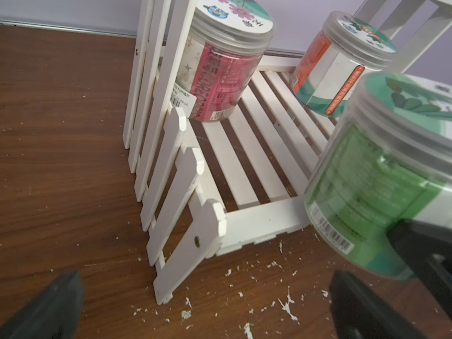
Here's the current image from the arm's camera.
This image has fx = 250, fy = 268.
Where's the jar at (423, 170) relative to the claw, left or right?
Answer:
right
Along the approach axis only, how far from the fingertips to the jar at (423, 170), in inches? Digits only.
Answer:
1.3
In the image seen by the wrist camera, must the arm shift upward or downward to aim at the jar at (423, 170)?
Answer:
up
